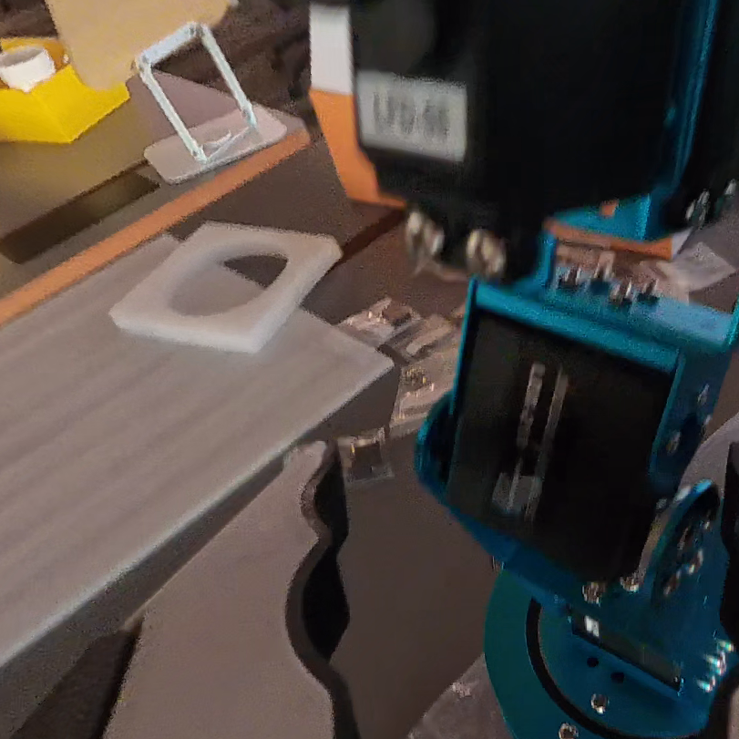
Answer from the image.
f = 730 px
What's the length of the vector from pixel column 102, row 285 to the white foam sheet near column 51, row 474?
19.6 cm
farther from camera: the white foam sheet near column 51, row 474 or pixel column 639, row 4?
the white foam sheet near column 51, row 474
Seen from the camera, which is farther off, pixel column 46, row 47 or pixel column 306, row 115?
pixel column 306, row 115
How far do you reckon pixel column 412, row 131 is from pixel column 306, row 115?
355.1 cm
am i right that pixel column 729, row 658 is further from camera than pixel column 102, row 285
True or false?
false
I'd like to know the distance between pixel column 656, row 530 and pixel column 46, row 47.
181.7 cm
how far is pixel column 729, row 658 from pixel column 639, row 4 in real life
18.9 cm
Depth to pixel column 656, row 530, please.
12.1 cm
